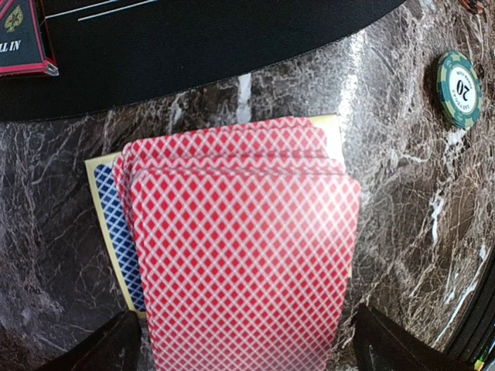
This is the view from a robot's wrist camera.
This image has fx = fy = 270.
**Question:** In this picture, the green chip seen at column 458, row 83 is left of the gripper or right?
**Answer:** right

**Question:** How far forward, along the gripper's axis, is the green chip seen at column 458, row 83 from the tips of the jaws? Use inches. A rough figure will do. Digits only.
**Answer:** 2

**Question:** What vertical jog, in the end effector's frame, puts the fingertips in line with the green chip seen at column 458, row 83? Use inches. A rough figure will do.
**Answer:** up by 4

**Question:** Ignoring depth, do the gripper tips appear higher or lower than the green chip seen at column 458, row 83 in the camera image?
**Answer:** lower

